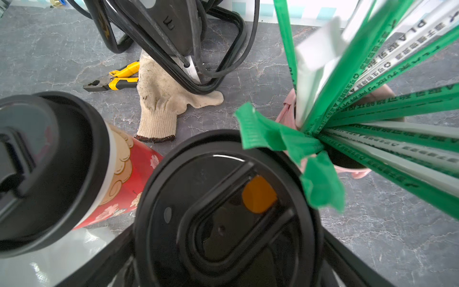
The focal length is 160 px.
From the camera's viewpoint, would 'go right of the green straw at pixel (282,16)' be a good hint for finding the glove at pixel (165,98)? no
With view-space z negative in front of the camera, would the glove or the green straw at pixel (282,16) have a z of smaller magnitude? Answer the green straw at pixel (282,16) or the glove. the green straw
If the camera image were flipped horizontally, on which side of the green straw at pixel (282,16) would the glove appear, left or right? right
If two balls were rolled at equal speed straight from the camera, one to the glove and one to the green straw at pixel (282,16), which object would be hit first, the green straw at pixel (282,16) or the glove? the green straw
